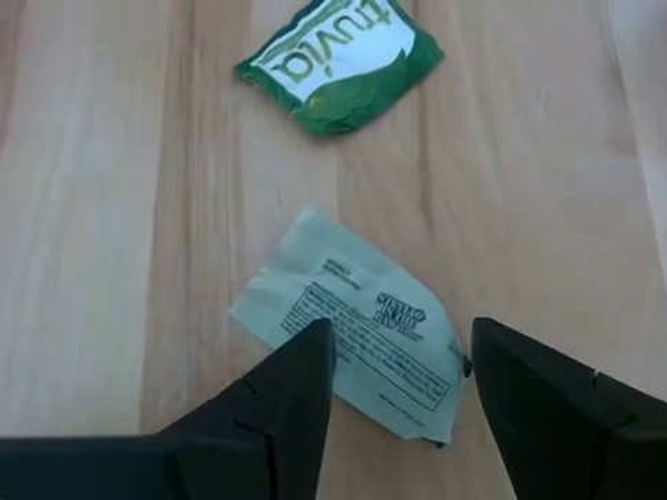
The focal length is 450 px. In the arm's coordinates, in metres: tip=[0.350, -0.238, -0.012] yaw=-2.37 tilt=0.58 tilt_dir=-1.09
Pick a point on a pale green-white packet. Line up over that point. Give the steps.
Pale green-white packet: pixel (350, 322)
Where the gripper would land: (398, 332)
Offset right in the image: about -0.012 m
Offset up in the image: about 0.002 m
Image right, in the arm's axes = (cos(yaw), sin(yaw)) = (cos(-2.37), sin(-2.37)) = (-0.717, -0.697)
Image up, in the arm's axes = (-sin(yaw), cos(yaw)) = (0.697, -0.717)
Move = offset right * image right + offset up * image up = -0.012 * (-0.717, -0.697) + 0.002 * (0.697, -0.717) = (0.010, 0.007) m
New position = tip + move = (0.350, -0.238) + (0.010, 0.007) = (0.360, -0.231) m
Length of the move = sqrt(0.010^2 + 0.007^2) = 0.012 m
Already lined up (within 0.02 m)? 0.012 < 0.02, so yes
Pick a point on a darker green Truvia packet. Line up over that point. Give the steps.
Darker green Truvia packet: pixel (341, 60)
Where the gripper would land: (398, 332)
Offset right in the image: about -0.014 m
Offset up in the image: about 0.075 m
Image right, in the arm's axes = (cos(yaw), sin(yaw)) = (cos(-2.37), sin(-2.37)) = (-0.717, -0.697)
Image up, in the arm's axes = (-sin(yaw), cos(yaw)) = (0.697, -0.717)
Move = offset right * image right + offset up * image up = -0.014 * (-0.717, -0.697) + 0.075 * (0.697, -0.717) = (0.062, -0.044) m
New position = tip + move = (0.350, -0.238) + (0.062, -0.044) = (0.412, -0.282) m
Length of the move = sqrt(0.062^2 + (-0.044)^2) = 0.076 m
Already lined up (within 0.02 m)? 0.076 >= 0.02, so no
